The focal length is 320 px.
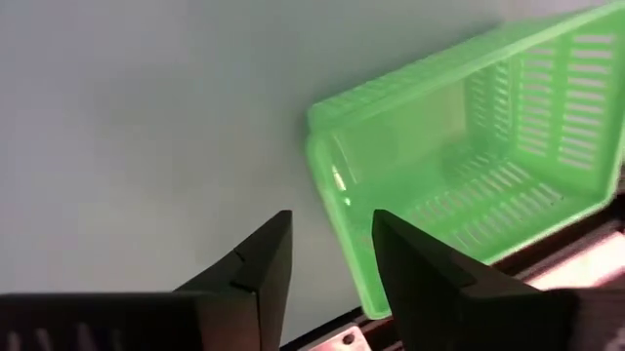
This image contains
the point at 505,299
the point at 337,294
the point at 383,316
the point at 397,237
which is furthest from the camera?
the point at 337,294

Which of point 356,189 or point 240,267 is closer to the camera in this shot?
point 240,267

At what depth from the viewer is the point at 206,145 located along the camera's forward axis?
15.7 cm

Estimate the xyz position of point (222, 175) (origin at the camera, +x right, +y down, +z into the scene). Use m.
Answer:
(-0.047, 0.001, 0.165)

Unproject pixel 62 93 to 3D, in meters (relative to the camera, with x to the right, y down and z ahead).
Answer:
(-0.105, -0.034, 0.131)

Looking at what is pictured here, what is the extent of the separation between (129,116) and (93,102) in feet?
0.047

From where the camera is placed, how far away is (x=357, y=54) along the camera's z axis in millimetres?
159

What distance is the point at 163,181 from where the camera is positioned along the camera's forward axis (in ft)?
0.520

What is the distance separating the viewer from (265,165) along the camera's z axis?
0.170m

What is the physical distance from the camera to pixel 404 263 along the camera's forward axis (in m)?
0.083

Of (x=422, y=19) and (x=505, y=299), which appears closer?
(x=505, y=299)

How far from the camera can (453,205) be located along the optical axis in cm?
19.8

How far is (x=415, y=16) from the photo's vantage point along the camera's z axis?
0.159 m

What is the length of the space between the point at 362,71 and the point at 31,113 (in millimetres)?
148

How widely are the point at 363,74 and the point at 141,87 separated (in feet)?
0.345

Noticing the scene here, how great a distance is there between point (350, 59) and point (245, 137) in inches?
2.56

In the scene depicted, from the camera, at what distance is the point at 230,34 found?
139 millimetres

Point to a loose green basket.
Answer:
(469, 146)
